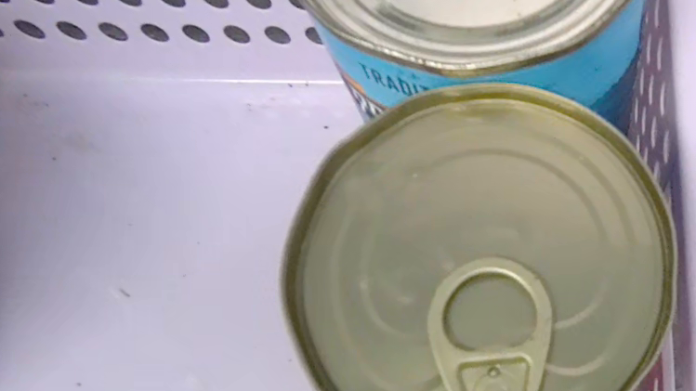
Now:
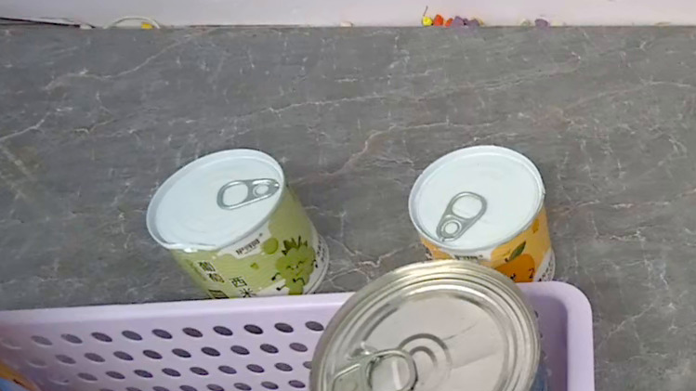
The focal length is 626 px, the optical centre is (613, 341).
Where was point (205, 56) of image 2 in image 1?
out of view
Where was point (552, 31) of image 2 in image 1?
out of view
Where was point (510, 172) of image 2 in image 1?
out of view
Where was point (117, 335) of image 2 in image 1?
out of view
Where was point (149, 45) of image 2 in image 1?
out of view
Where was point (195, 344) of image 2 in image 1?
out of view
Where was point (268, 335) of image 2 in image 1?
out of view
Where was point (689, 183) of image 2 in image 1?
out of view
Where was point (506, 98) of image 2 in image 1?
out of view
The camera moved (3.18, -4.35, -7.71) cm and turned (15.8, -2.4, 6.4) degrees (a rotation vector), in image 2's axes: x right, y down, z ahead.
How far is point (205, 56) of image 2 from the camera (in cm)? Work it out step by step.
Same point in image 1: out of view, so can't triangulate
Depth by eye ≈ 53.7 cm
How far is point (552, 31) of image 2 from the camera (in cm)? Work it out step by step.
Same point in image 1: out of view, so can't triangulate
Depth by eye ≈ 53.9 cm
